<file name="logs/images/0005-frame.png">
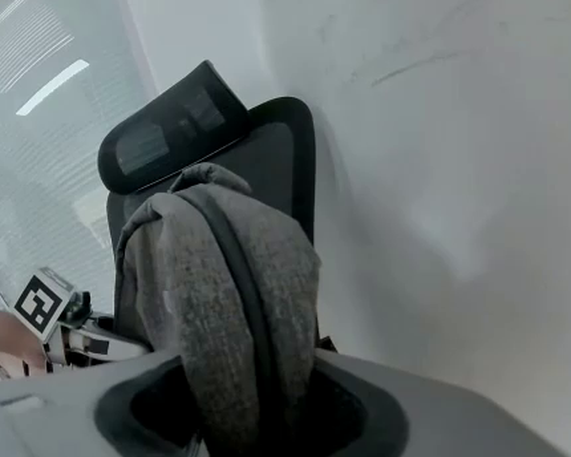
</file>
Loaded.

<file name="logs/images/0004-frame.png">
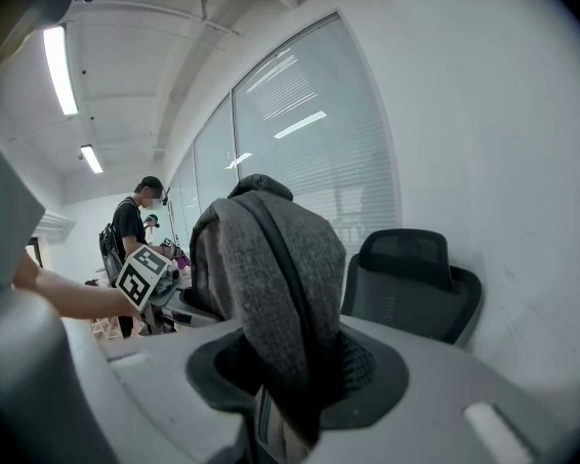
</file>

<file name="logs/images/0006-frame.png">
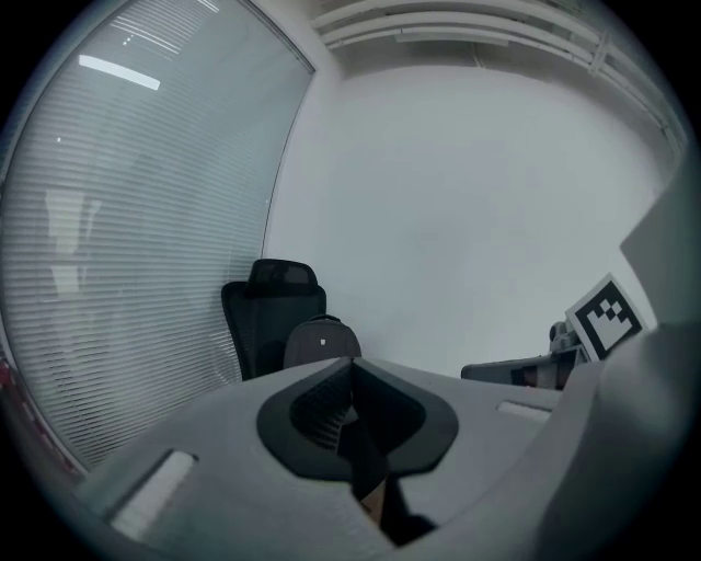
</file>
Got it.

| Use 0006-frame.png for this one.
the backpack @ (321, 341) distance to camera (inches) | 27.5 |
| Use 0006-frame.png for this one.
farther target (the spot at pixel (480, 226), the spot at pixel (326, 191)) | spot at pixel (326, 191) |
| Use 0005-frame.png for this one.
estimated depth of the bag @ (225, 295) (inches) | 2.8 |
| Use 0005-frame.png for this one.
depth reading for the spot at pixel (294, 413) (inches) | 2.8 |
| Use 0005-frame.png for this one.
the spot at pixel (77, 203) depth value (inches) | 16.3 |
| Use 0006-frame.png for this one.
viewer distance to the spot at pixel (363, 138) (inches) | 28.8 |
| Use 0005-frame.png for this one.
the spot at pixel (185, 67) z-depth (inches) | 15.9 |
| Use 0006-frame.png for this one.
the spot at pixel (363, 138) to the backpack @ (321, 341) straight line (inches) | 41.4 |
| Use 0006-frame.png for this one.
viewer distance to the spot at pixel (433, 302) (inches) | 29.4 |
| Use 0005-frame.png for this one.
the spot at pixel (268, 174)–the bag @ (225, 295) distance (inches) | 10.9 |
